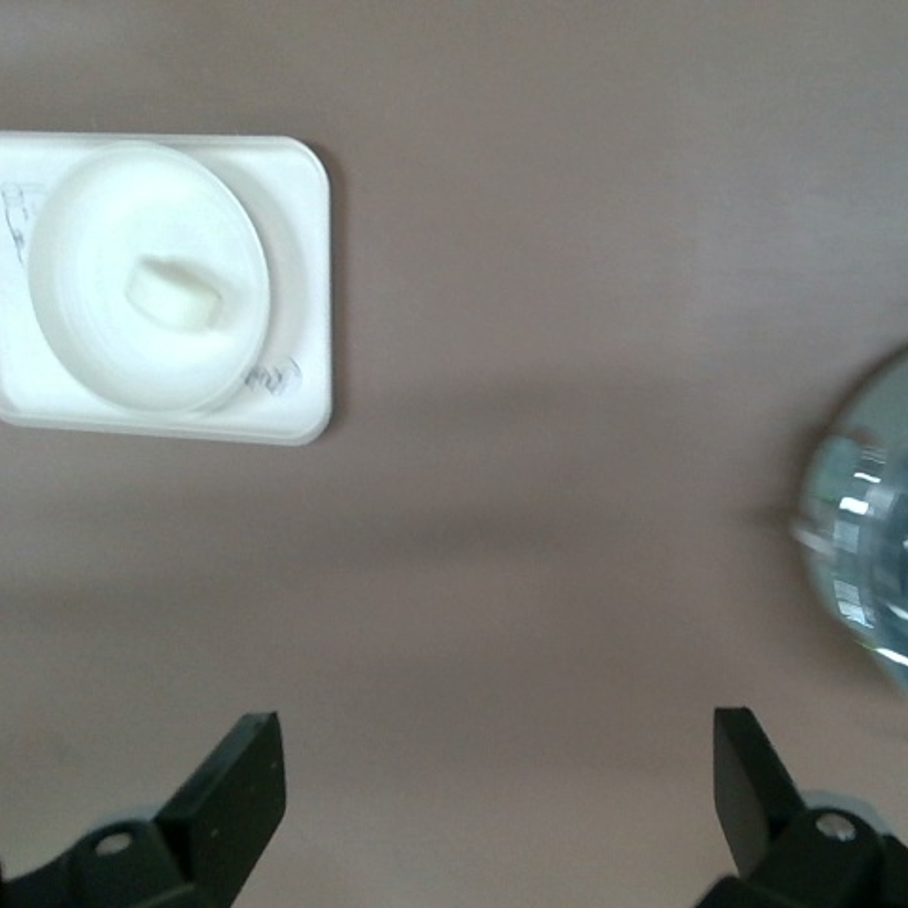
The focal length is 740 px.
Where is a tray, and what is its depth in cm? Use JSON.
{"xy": [307, 284], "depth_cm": 54.0}
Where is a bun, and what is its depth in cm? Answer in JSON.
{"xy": [180, 288], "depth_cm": 52.3}
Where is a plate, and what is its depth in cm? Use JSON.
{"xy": [89, 248], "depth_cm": 56.2}
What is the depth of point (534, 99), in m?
0.49
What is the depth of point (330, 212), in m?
0.53
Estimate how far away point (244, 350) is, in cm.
55.6
